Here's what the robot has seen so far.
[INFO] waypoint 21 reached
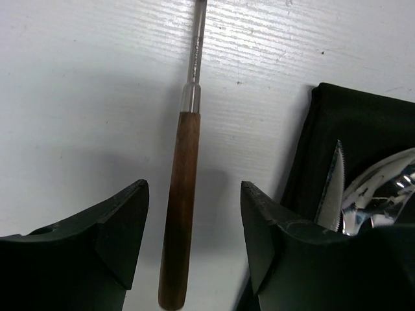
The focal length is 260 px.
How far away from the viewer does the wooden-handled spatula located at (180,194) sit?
Approximately 125 millimeters

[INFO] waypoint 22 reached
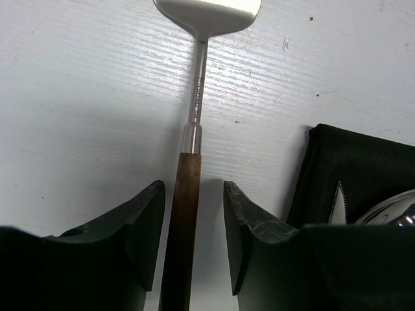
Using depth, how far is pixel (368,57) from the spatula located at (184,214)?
Approximately 144 millimeters

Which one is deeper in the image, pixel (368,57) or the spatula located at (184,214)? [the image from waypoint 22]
Pixel (368,57)

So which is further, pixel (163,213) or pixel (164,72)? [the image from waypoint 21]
Pixel (163,213)

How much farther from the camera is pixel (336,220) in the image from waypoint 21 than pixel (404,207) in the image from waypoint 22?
22 millimeters

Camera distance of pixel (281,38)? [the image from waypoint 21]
Approximately 145 millimeters

